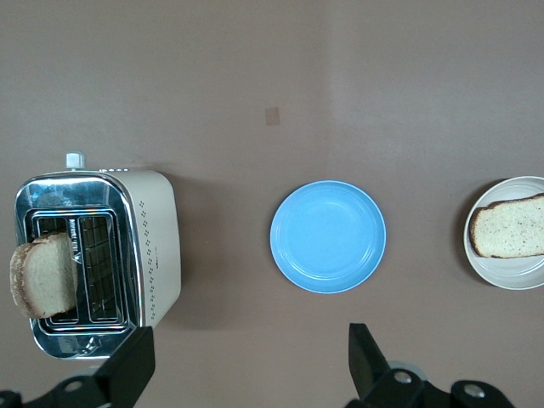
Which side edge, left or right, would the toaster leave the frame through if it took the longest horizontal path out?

right

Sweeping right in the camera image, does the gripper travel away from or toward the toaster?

away from

